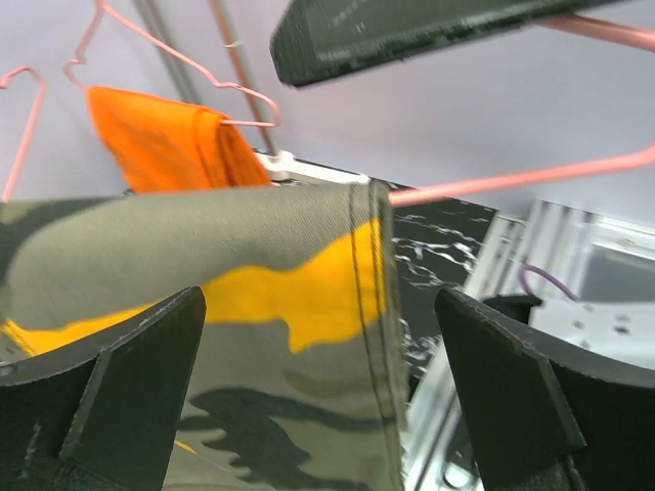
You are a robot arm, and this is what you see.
Query: pixel 559,359 or the orange trousers at 165,148 nearer to camera
Result: pixel 559,359
Query: Pixel 612,134 or the camouflage trousers at 206,287: which one is farther away from the camera?
Result: pixel 612,134
Query: Where along the depth axis is pixel 141,440, counting from the camera, in inches?
Result: 3.9 inches
Query: Who is nearer to the camera, pixel 214,184 or pixel 28,41?
Result: pixel 214,184
